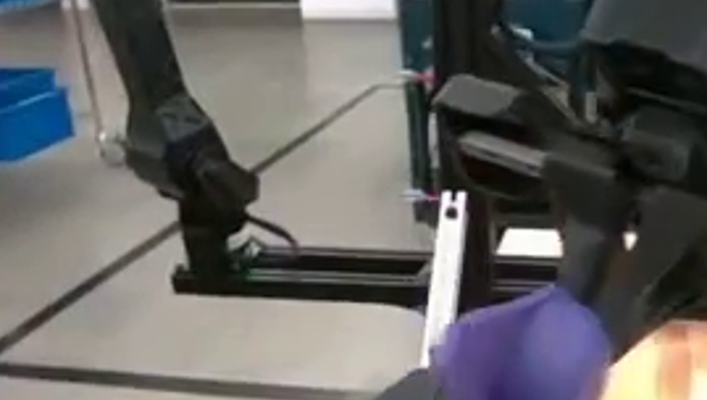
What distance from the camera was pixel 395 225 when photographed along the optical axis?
9.508 ft

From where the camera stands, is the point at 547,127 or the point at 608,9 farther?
the point at 547,127

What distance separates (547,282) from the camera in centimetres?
72.6

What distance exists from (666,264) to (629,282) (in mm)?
13

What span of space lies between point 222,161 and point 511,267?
270mm

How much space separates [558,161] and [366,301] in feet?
1.65

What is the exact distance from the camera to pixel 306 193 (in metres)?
3.27

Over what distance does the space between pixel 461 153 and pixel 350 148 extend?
345.5 centimetres

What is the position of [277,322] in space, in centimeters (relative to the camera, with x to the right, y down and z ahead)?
(-20.7, 35.6, 252.8)

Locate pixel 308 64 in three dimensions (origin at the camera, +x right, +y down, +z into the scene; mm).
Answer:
(-233, -798, 5270)

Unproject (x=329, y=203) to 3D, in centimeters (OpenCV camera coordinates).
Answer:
(-6.9, 1.8, 315.0)

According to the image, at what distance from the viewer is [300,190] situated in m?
3.30

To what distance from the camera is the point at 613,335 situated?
0.26 metres

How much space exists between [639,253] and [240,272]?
1.910 ft

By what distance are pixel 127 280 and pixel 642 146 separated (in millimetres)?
2789

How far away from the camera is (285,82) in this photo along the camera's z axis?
5019mm

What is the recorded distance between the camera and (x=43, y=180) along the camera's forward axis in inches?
163.47

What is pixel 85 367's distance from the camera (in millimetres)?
2406

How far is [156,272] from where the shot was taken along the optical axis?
2.98 meters
